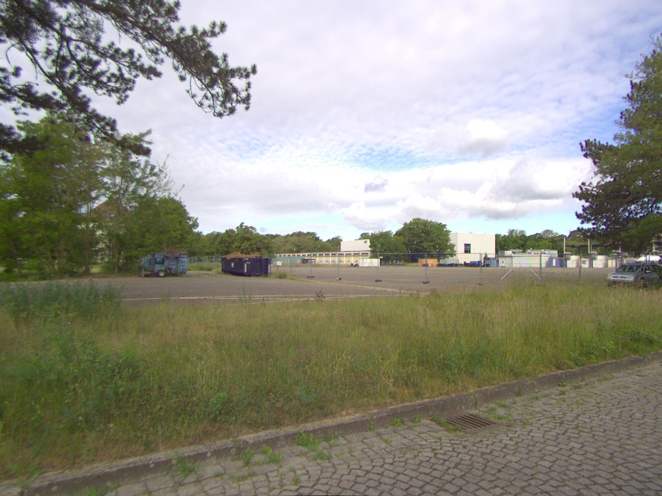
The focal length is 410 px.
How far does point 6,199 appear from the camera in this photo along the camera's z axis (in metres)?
22.9

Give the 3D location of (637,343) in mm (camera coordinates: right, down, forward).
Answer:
(5399, 1618, 7195)

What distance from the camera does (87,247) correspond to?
30.4 m

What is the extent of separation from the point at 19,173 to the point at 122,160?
571 cm

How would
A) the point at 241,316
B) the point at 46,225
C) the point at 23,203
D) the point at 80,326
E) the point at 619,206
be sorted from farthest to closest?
the point at 619,206 → the point at 46,225 → the point at 23,203 → the point at 241,316 → the point at 80,326

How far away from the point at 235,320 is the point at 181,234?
254 feet

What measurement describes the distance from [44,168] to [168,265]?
955cm

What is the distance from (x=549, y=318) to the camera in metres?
7.12

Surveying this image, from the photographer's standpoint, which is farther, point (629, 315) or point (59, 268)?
point (59, 268)

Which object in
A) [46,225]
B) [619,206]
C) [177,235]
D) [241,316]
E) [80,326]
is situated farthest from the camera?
[177,235]

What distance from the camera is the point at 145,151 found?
1267 centimetres

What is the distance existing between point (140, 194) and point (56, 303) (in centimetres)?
2254

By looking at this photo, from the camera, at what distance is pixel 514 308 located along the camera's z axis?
757cm

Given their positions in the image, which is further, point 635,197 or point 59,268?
point 635,197

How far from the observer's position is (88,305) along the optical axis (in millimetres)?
6895

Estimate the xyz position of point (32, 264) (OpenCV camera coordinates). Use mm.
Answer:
(-16584, 893, 22530)

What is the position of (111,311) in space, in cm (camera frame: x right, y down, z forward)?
(-405, 113, 749)

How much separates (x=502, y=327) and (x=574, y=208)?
29613mm

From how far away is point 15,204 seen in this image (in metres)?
24.1

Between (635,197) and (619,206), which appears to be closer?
(619,206)

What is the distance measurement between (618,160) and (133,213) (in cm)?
2985

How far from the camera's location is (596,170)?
25.4 m

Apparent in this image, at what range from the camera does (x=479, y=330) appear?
7.03 m
